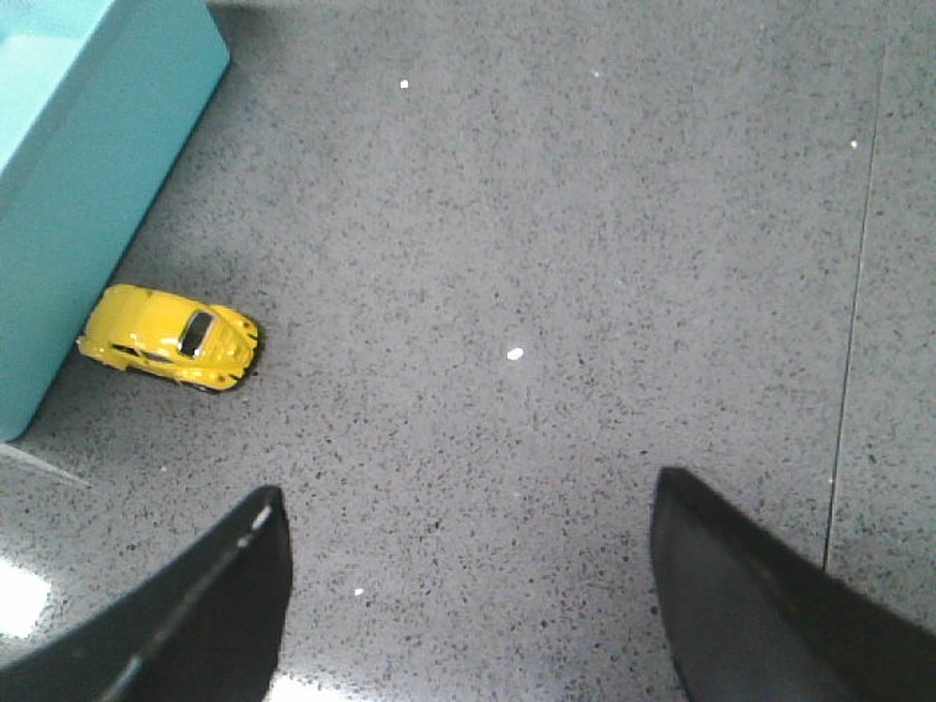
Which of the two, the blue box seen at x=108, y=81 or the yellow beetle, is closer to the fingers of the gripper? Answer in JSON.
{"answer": "yellow beetle"}
